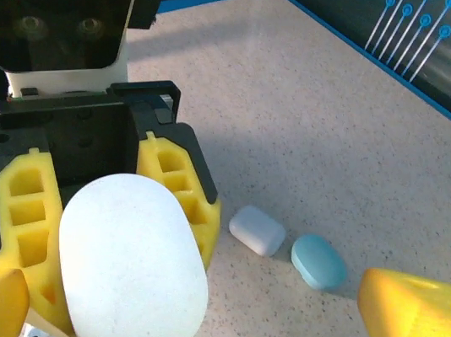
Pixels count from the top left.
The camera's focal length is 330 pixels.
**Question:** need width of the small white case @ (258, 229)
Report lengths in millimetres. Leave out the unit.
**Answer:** 42

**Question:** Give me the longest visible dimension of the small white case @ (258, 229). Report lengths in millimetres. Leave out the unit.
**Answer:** 60

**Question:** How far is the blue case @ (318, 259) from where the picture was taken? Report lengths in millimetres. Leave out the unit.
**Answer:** 337

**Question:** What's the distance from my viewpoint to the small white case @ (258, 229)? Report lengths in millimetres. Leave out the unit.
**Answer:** 362

